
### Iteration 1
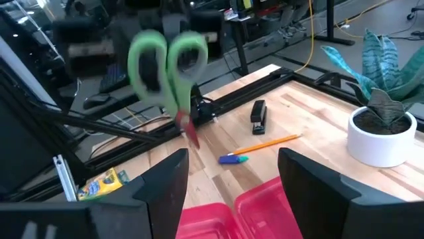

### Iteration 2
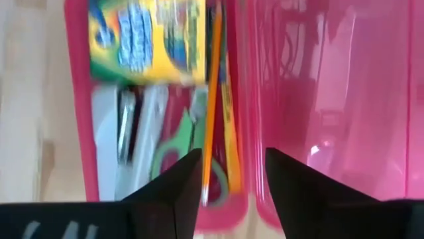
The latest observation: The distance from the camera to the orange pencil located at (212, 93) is 0.20m.

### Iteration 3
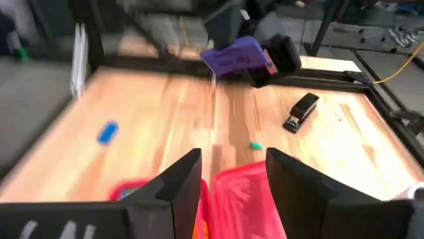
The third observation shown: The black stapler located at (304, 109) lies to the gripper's right.
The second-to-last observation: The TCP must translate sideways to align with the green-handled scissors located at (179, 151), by 0.05m left.
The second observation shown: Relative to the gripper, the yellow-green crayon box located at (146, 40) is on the left.
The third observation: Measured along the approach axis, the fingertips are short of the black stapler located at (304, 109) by 0.32m.
